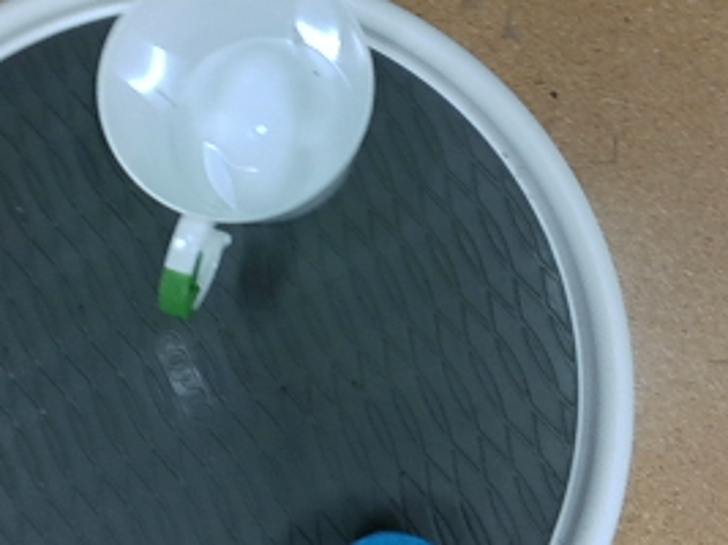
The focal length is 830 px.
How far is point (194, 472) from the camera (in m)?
0.29
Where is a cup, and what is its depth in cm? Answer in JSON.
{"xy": [235, 72], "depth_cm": 27.2}
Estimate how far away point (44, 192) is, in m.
0.30
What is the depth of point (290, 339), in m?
0.29
